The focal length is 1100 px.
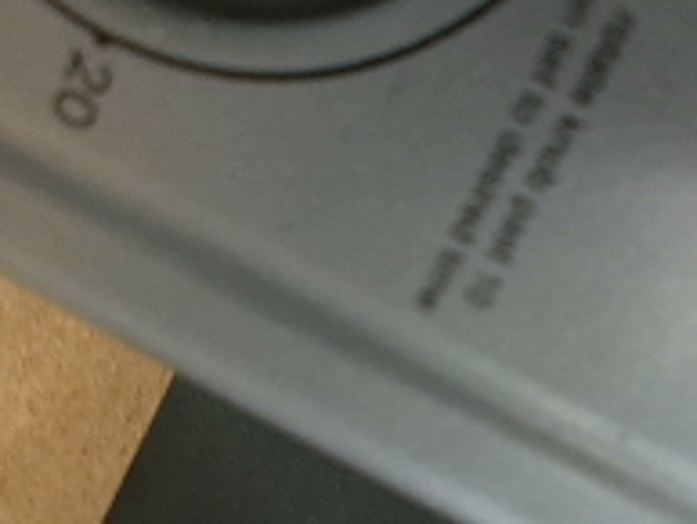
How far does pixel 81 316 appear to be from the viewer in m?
0.070

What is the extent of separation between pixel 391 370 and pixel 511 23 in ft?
0.069

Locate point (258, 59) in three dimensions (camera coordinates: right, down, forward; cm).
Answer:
(-0.5, -1.1, 6.4)

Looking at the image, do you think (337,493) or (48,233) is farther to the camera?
(337,493)

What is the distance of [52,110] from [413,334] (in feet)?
0.081

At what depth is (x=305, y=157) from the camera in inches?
2.52

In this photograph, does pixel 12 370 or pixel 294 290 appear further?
pixel 12 370

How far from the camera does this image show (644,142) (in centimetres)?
6.0

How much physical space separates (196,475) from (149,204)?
1.372 ft

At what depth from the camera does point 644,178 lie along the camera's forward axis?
0.060 meters

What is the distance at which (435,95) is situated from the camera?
0.203ft

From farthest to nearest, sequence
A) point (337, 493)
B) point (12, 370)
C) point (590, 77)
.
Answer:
point (337, 493) → point (12, 370) → point (590, 77)

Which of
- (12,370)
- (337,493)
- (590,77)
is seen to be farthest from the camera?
(337,493)

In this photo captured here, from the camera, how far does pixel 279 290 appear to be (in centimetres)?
6.6

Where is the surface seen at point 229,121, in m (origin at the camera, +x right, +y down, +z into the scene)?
(-0.007, -0.008, 0.065)

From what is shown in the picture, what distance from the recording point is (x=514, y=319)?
0.063m

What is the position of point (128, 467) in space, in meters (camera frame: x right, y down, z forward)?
(-0.094, 0.088, 0.480)

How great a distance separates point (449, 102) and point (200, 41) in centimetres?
1.5

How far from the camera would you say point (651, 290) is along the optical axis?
0.061 metres

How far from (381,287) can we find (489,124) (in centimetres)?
1.1

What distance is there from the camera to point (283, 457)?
1.493 ft

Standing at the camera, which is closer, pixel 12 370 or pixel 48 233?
pixel 48 233
